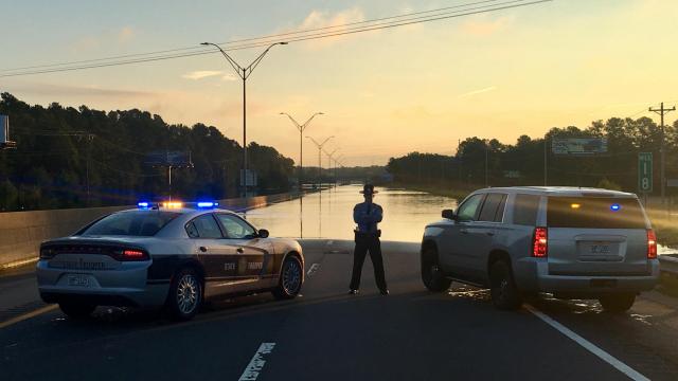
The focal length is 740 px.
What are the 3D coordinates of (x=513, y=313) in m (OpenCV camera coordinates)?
(2.52, 1.78, 10.70)

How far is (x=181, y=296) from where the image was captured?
9820mm

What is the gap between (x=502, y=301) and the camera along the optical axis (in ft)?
35.5

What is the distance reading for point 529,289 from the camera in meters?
10.3

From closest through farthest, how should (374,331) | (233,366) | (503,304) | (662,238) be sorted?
(233,366) < (374,331) < (503,304) < (662,238)

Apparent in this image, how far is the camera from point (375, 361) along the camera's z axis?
7477 millimetres

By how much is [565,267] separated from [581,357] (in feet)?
7.90

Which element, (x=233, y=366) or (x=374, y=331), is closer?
(x=233, y=366)

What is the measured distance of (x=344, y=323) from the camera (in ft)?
31.9

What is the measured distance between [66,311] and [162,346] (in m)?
2.63

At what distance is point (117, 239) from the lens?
945 cm

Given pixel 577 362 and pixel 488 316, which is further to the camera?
pixel 488 316

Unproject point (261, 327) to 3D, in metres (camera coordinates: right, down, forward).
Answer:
(-1.00, 1.76, 9.51)

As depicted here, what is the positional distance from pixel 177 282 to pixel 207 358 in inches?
88.1

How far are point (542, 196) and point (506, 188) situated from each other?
117 centimetres

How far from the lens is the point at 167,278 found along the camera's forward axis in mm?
9547

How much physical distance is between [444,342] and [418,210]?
147ft

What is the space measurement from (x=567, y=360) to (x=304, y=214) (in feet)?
137

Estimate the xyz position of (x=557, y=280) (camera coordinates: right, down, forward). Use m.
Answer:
(2.95, 1.22, 9.99)

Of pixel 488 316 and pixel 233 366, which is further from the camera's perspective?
pixel 488 316

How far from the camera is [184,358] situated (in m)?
7.66

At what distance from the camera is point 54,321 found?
10.1m

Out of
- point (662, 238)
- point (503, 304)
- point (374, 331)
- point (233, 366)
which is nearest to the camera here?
point (233, 366)
